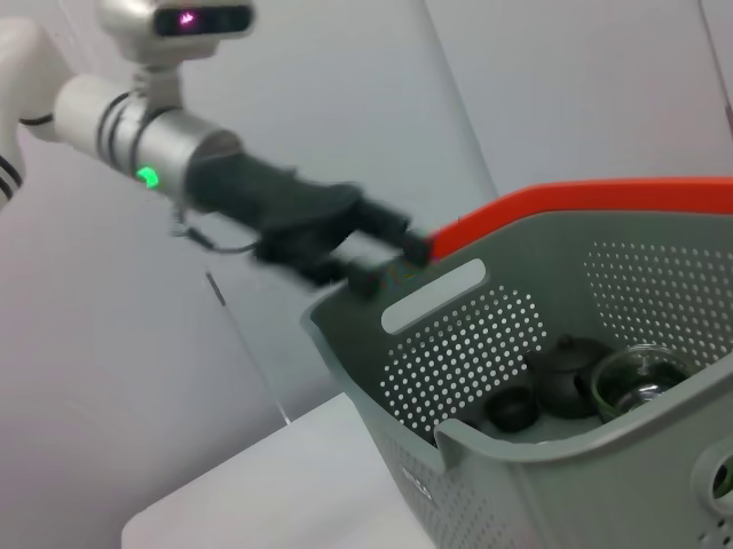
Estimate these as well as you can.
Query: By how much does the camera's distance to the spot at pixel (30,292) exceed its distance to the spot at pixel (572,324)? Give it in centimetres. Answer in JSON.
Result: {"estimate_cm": 13.0}
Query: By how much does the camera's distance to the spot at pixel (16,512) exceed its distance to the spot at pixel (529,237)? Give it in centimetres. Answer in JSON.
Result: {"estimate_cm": 20.1}
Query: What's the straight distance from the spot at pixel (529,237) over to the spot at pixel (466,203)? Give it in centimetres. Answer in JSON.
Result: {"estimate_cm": 26.8}
